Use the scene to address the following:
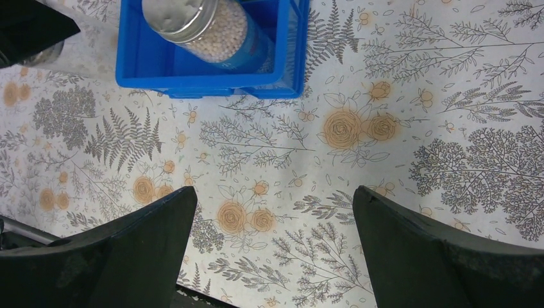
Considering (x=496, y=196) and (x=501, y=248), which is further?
(x=496, y=196)

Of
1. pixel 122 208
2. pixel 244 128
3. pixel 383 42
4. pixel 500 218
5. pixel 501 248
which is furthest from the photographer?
pixel 122 208

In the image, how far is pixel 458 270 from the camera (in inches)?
2.49

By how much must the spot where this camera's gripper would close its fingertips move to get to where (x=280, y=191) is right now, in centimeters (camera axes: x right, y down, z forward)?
(0.7, 2.2, 17.7)

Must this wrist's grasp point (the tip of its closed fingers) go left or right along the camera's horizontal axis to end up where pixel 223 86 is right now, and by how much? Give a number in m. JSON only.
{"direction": "left", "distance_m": 0.047}

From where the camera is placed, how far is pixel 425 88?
27.7cm

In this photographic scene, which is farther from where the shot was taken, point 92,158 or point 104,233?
point 92,158

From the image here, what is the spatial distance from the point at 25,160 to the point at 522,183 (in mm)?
715

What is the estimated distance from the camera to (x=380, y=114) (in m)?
0.291

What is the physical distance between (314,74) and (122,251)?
0.921 feet

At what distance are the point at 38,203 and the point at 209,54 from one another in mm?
462

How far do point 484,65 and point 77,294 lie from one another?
0.335 meters

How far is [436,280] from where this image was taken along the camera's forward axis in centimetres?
7.2

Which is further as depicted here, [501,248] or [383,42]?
[383,42]

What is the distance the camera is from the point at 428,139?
0.275 meters

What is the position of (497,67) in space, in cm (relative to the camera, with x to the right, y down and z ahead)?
(20.8, -8.4, 25.6)

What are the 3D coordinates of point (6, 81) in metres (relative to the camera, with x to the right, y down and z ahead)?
(-0.504, -0.142, 0.517)

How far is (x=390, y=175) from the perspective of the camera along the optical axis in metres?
0.286

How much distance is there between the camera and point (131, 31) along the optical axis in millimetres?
321

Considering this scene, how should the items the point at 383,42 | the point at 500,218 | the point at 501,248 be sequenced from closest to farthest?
the point at 501,248 < the point at 500,218 < the point at 383,42

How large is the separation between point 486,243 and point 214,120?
1.066 ft

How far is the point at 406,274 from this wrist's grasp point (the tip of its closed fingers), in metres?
0.077

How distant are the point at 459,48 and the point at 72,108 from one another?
1.793 feet

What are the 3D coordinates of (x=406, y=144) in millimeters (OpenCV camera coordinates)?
(134, -13, 282)

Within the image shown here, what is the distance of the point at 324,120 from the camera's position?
0.311 metres

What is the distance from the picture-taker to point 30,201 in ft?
1.593

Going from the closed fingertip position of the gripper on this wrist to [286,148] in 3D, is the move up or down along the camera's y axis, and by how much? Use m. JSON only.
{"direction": "up", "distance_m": 0.028}
